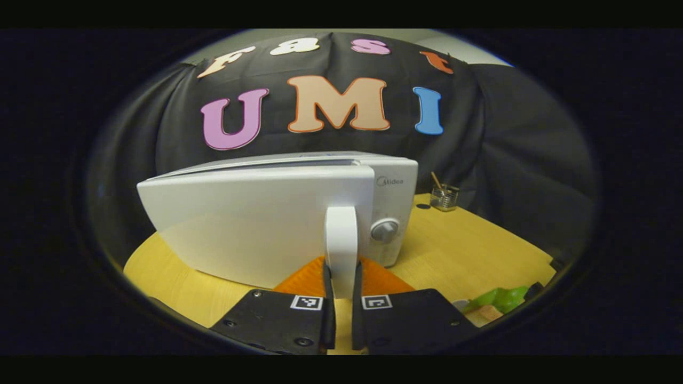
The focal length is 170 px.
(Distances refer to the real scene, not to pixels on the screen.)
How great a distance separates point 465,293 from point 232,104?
86.1 cm

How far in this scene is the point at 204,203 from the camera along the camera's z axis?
13.0 centimetres

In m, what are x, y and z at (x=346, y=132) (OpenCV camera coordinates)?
(0.014, -0.251, 0.568)

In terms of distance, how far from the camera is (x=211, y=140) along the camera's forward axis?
465mm

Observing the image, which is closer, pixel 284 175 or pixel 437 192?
pixel 284 175

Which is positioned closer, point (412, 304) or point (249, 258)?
point (412, 304)

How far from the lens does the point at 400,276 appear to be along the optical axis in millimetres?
262

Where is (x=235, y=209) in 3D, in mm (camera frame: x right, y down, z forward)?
(-99, 16, 134)

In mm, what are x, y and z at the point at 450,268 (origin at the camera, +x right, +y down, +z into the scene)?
(213, 165, 257)

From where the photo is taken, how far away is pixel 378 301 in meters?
0.069

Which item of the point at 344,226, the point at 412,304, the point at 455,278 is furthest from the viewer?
the point at 455,278

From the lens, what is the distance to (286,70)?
42.7 cm

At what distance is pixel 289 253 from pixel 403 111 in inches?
26.39

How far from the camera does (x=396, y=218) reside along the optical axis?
0.219 metres

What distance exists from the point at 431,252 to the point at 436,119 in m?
0.618

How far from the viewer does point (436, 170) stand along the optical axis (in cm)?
64.8

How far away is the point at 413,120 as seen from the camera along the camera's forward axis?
0.587 meters

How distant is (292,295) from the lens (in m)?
0.073

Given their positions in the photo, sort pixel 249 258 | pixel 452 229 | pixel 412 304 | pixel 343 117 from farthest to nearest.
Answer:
1. pixel 343 117
2. pixel 452 229
3. pixel 249 258
4. pixel 412 304

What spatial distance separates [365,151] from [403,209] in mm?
443

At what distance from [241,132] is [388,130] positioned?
21.35 inches

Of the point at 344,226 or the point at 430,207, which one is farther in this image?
the point at 430,207

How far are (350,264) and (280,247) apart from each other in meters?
0.076
